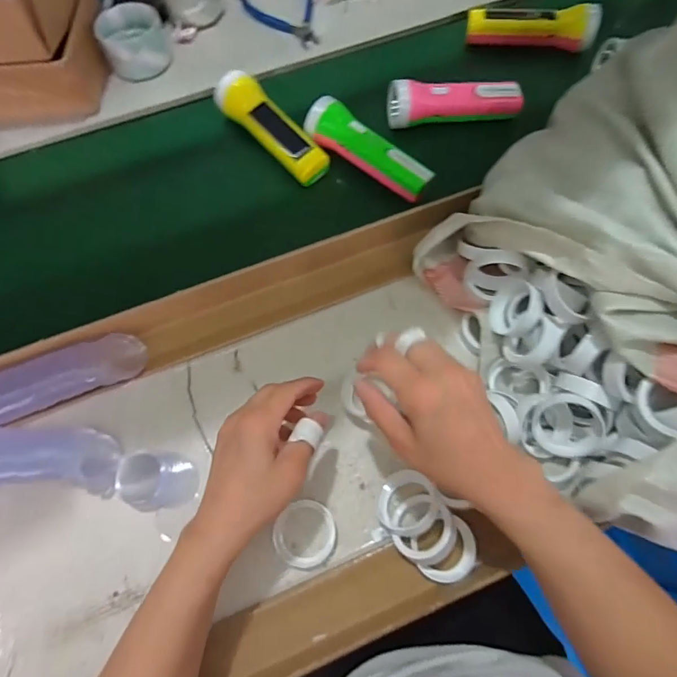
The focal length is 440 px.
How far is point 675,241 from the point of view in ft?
1.034

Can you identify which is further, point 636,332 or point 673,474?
point 636,332

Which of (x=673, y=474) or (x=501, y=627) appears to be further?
(x=501, y=627)

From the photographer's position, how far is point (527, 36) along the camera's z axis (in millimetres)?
595

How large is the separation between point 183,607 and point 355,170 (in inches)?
18.56

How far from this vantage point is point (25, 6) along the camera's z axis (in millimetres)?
456

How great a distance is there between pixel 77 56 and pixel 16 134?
0.497 feet

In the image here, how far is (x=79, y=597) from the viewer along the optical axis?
1.245 ft

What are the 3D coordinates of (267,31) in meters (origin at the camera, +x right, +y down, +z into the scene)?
(-0.103, -0.442, 0.626)

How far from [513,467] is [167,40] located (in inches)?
27.87

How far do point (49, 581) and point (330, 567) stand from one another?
0.248m

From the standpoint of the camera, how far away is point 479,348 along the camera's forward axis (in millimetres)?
432

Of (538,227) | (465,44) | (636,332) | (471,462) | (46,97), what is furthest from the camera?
(465,44)

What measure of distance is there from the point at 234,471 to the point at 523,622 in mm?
308

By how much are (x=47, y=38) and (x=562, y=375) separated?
65.7 centimetres

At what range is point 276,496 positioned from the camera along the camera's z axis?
30.0 centimetres

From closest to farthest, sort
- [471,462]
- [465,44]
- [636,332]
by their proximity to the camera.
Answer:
[471,462]
[636,332]
[465,44]

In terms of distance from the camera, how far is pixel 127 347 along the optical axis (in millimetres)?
431

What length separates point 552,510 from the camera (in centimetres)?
28.0

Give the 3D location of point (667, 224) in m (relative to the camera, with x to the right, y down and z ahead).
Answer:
(0.244, -0.084, 0.322)

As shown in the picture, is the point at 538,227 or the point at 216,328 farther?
the point at 216,328

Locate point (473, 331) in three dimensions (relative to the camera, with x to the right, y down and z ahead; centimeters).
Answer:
(13.7, -0.7, 44.1)

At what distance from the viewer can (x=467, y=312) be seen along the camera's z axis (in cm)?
44.1
